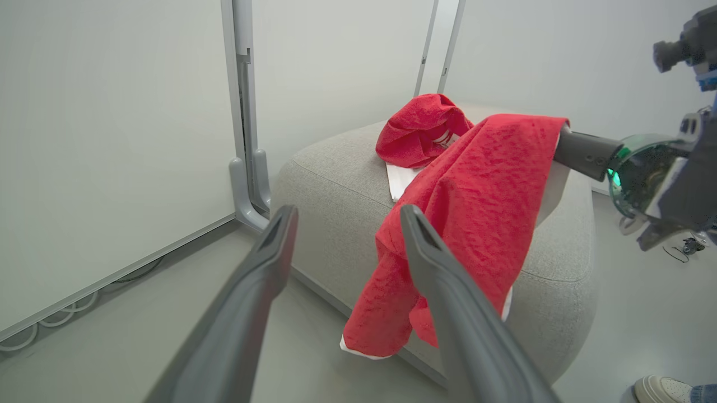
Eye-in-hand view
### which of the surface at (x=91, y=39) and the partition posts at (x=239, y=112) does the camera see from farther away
the partition posts at (x=239, y=112)

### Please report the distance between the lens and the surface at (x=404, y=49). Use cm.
122.1 cm

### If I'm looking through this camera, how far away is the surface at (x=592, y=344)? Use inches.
23.9 in

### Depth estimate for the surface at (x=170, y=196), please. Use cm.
60.4 cm

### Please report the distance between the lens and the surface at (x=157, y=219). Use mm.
597 mm

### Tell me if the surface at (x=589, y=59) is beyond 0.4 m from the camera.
yes

